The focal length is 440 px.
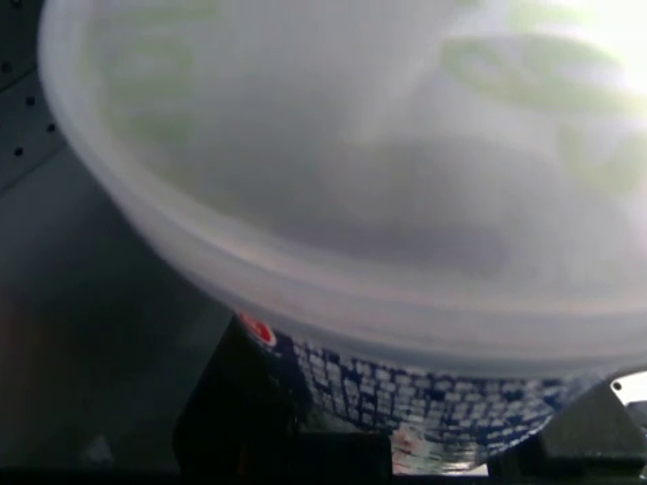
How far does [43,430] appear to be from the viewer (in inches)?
8.91

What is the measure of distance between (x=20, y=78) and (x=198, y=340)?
0.628 feet

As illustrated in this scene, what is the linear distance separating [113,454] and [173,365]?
49 millimetres

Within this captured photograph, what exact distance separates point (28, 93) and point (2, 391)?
17.7 centimetres

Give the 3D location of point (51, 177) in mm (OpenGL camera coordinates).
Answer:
(-176, 42, -296)

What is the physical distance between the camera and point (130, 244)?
27.8 cm

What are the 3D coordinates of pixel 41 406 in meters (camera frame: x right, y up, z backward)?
(-0.145, -0.084, -0.232)

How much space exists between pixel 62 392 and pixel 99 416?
2.4 cm

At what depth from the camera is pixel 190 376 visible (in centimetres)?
24.3

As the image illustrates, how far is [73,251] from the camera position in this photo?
0.272 m

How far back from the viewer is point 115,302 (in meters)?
0.260

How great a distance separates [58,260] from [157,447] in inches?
4.94

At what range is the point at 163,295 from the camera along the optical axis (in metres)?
0.264

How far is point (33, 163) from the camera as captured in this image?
30.5 cm

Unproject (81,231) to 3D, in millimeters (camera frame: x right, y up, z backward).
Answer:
(-148, 7, -279)

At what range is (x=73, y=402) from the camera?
0.233 meters

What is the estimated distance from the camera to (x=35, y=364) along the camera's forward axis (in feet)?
0.791

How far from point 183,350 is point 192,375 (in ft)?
0.048
